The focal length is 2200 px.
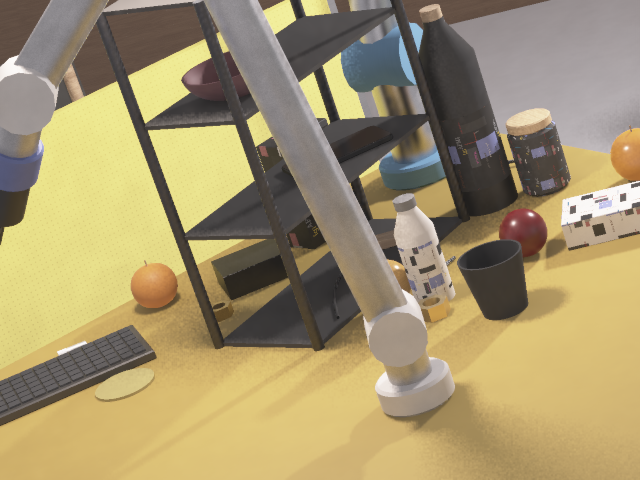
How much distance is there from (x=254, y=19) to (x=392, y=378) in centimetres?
48.3

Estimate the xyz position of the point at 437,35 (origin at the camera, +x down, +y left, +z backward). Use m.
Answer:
(-0.291, -0.167, -3.131)

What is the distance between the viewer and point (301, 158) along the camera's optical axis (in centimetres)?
256.6

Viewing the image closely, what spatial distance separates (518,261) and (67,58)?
697 mm

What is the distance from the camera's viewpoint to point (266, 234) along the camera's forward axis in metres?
2.91

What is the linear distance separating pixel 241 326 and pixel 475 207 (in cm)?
39.5

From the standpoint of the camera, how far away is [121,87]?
2921 millimetres

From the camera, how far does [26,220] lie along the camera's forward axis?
3.59m

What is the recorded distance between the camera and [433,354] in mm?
2818

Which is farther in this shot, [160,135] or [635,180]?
[160,135]

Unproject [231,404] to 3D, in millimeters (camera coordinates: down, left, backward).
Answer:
(215, 116, -2872)

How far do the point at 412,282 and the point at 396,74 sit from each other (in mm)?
488

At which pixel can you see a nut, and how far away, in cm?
[434,308], 290.5 cm

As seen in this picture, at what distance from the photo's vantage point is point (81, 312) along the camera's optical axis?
3.66 meters

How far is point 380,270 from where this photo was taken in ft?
8.61

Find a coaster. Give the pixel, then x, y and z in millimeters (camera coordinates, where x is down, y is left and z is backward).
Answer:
(125, 384), at (200, 269, -3035)

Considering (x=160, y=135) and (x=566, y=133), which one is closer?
(x=160, y=135)

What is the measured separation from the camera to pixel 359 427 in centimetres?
269.0

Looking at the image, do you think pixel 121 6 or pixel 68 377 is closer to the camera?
pixel 121 6
